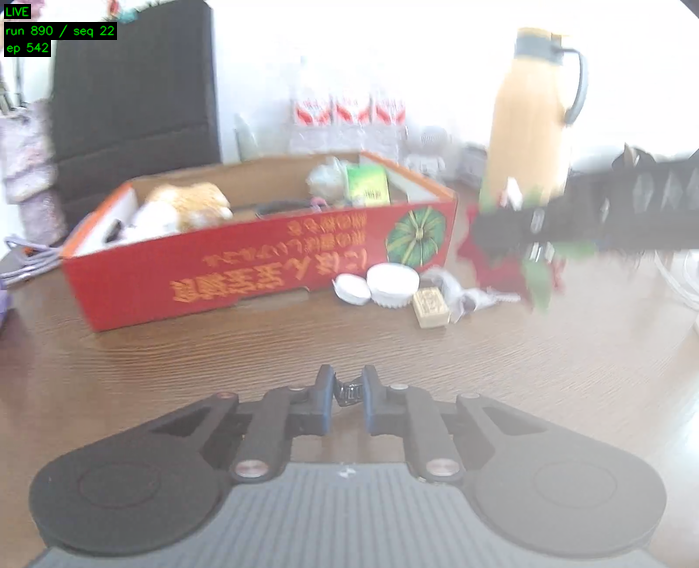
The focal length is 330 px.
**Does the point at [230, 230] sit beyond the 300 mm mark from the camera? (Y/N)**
N

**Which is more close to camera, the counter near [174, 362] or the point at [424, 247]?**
counter near [174, 362]

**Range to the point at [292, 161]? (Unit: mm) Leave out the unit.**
403

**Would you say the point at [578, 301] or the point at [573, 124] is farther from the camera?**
point at [573, 124]

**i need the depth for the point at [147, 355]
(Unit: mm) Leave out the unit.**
196

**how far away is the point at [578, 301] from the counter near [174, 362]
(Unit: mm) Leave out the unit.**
349

